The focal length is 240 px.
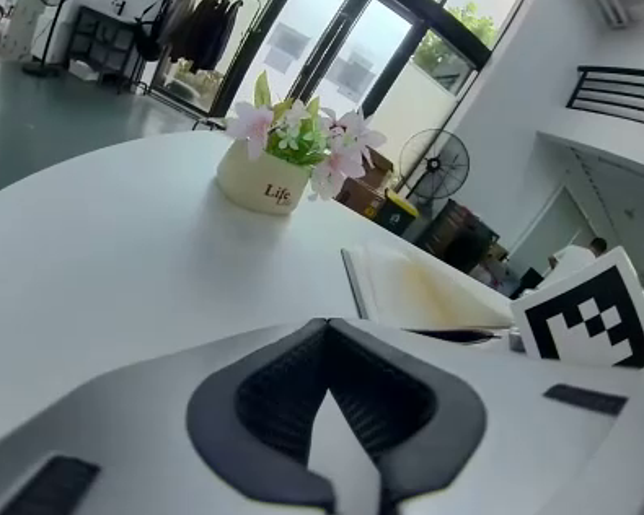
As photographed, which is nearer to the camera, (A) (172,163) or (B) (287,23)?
(A) (172,163)

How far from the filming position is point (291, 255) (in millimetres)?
290

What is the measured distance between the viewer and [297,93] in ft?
7.905

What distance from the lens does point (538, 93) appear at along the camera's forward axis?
2111 millimetres

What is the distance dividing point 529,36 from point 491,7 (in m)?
0.627

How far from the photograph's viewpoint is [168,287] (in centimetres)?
16.8

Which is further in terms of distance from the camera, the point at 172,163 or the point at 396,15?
the point at 396,15

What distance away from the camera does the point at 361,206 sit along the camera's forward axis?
2.387 m

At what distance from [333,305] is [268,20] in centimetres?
314.0

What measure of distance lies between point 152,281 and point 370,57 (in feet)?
10.271

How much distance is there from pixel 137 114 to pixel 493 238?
4004 millimetres

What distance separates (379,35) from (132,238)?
10.506 ft

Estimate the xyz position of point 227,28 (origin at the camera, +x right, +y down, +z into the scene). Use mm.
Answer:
(-908, -2057, 1574)

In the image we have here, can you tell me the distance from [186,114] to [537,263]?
6.145m

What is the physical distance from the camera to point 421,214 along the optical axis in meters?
2.942

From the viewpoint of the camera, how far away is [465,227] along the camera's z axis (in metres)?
2.415

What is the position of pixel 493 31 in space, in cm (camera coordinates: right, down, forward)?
(225.8, -277.2, 192.2)

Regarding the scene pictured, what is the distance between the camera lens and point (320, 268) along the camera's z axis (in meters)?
0.305

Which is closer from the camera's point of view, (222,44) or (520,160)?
(222,44)

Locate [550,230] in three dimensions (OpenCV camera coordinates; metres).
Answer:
(3.996, -0.269, 3.411)

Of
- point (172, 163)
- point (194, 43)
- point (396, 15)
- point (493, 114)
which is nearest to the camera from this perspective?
point (172, 163)

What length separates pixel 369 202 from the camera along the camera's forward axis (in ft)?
7.775

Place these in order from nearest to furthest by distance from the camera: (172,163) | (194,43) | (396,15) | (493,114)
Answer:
(172,163) < (194,43) < (396,15) < (493,114)
